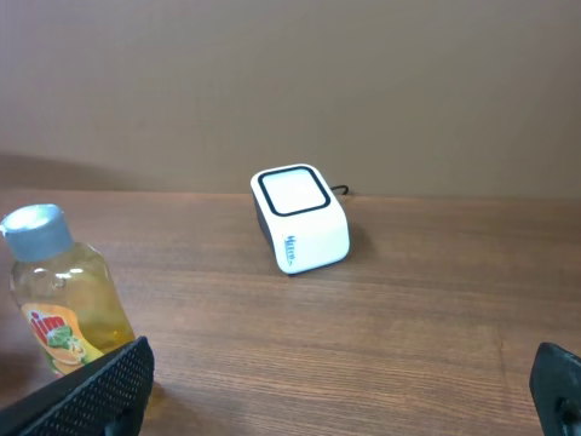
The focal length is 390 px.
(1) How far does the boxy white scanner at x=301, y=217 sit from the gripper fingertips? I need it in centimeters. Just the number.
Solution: 35
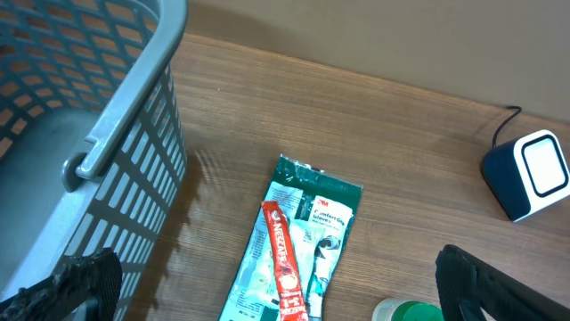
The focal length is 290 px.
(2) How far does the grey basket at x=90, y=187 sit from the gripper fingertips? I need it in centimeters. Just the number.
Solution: 13
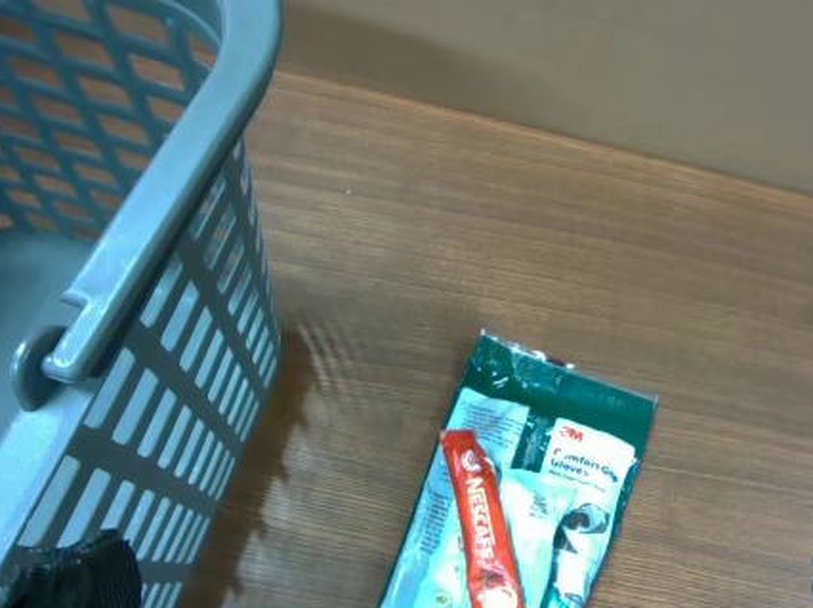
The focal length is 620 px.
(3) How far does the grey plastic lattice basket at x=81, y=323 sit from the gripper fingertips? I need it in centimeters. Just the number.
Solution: 13
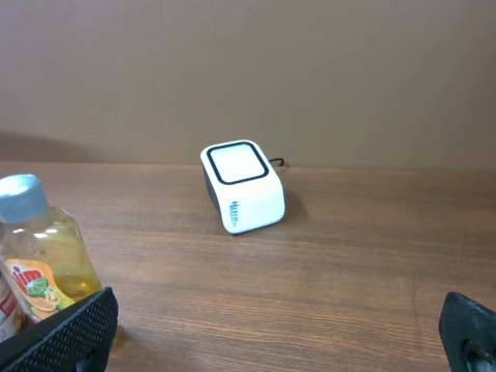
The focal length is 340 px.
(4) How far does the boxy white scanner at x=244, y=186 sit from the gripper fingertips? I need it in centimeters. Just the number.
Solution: 35
